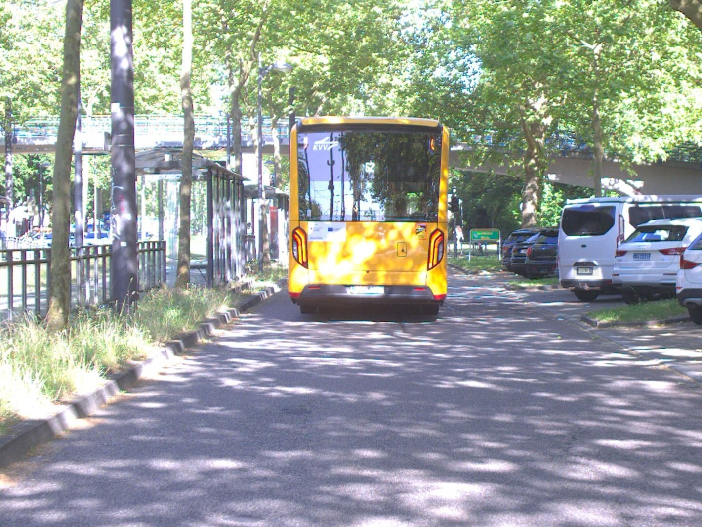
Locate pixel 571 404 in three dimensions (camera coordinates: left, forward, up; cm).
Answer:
(-187, 1431, -119)

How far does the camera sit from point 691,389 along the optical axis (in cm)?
1570

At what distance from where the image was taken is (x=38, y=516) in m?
8.77

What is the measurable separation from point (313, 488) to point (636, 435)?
3.41 metres

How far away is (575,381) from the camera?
16.4 metres

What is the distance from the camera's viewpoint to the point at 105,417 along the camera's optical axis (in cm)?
1302

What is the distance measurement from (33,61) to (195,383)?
5251 cm

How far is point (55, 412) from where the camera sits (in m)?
12.3

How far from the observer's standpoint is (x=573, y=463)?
35.5 feet

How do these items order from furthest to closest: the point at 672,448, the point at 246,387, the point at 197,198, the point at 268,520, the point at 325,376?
the point at 197,198 > the point at 325,376 > the point at 246,387 > the point at 672,448 > the point at 268,520

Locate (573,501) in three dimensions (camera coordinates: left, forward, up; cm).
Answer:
(-123, 935, -131)

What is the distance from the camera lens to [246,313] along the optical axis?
2754 cm

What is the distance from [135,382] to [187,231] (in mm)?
16872

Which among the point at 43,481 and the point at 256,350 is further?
the point at 256,350

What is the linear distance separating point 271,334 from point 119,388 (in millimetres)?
8343

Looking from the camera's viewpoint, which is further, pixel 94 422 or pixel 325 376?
pixel 325 376

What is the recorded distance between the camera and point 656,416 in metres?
13.4

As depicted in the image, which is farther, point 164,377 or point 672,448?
point 164,377

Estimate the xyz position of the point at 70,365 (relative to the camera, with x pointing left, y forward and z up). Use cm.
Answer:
(238, 1439, -86)

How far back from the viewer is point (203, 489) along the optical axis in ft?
31.7

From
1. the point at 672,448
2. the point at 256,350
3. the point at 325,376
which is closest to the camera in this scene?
the point at 672,448

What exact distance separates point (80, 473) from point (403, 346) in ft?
36.1

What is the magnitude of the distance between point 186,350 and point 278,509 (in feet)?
33.9
